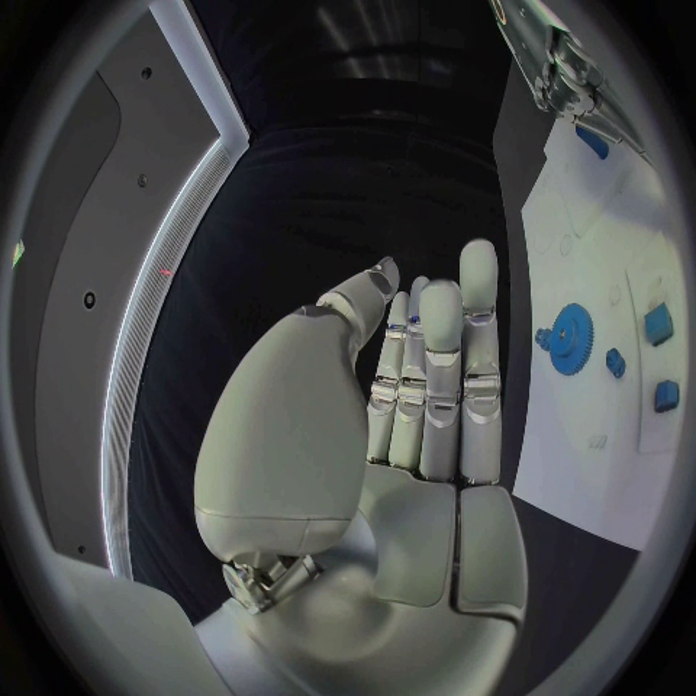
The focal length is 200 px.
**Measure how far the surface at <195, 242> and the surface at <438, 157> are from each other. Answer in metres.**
about 1.647 metres

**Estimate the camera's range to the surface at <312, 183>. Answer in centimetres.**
about 89.5 centimetres

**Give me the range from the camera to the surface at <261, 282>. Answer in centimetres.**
about 79.3 centimetres

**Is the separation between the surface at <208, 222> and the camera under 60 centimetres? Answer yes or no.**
no

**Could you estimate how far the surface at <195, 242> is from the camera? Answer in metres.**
about 1.104 metres

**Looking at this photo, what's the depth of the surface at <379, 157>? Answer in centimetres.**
about 83.8 centimetres

